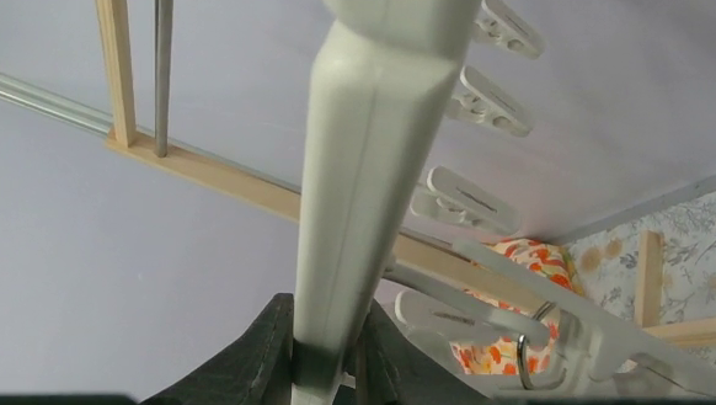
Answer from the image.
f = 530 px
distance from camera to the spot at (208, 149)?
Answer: 87.0 cm, roughly.
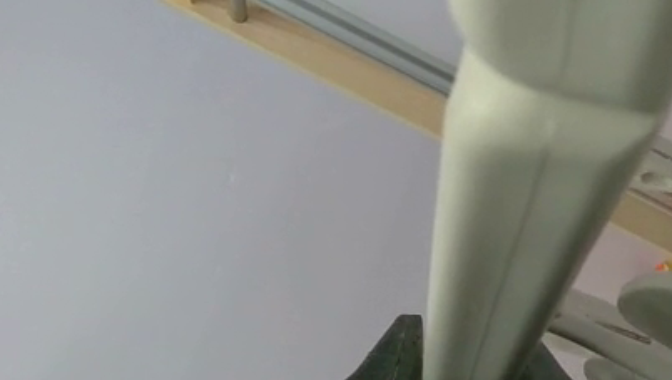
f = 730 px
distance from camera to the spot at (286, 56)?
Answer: 45.6 cm, roughly.
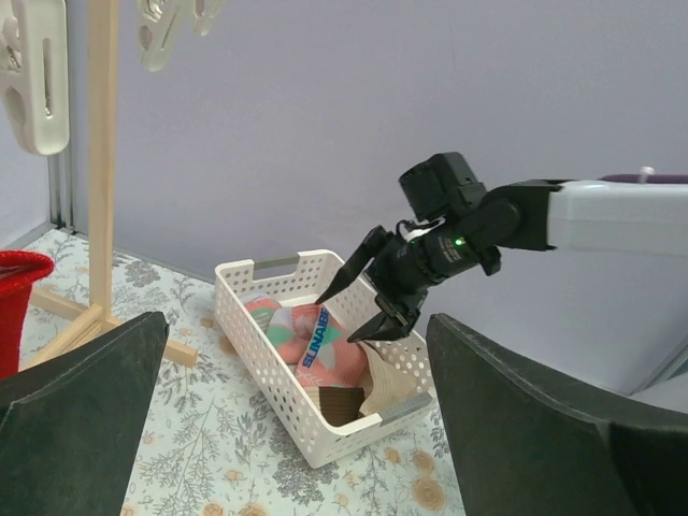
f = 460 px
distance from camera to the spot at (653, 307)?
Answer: 73.4 cm, roughly.
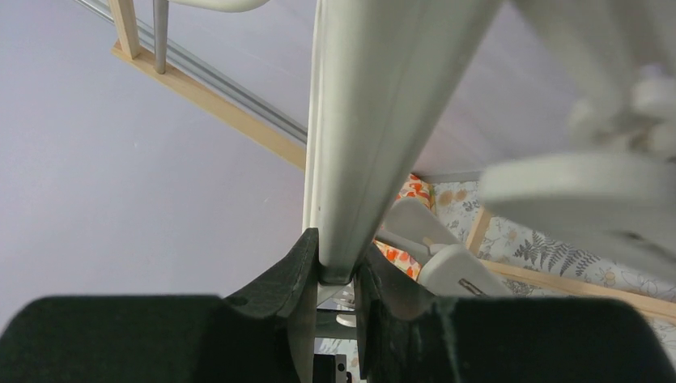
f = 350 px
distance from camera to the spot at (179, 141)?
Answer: 77.5 cm, roughly.
